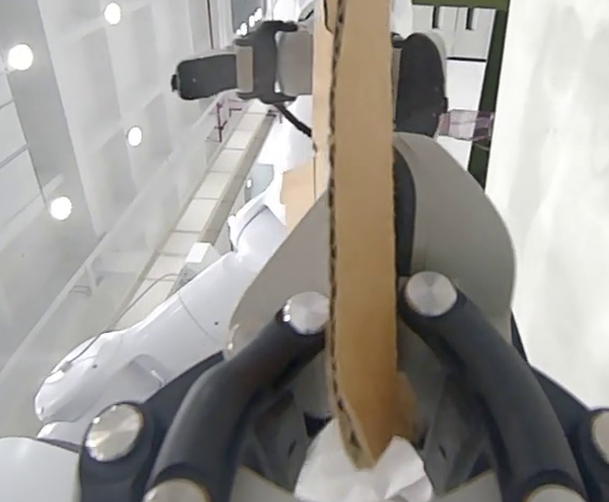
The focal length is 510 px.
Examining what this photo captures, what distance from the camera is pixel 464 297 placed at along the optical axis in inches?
3.42

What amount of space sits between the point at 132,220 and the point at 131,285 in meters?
0.803

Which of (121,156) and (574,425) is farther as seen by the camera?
(121,156)

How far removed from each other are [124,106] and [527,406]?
272.83 inches

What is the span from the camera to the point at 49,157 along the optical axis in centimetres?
555.6

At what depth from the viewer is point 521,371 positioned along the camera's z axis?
75mm

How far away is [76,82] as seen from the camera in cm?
548.6

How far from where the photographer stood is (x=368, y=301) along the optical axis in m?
0.085

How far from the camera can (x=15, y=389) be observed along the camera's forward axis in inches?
206.84

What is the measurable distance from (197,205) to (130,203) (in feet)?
2.948

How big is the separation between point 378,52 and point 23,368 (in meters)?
5.982

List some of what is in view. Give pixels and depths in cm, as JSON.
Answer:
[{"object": "carton", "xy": [360, 160], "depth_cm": 8.6}]

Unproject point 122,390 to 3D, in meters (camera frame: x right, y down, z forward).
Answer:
(-0.208, 0.155, 0.645)

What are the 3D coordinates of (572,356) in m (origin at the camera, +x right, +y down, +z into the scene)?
(0.230, 0.094, 0.429)

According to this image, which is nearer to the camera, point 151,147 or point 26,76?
point 26,76

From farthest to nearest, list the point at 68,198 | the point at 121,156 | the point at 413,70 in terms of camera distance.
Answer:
the point at 121,156
the point at 68,198
the point at 413,70

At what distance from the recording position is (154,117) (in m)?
6.900

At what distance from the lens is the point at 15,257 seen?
5.328m
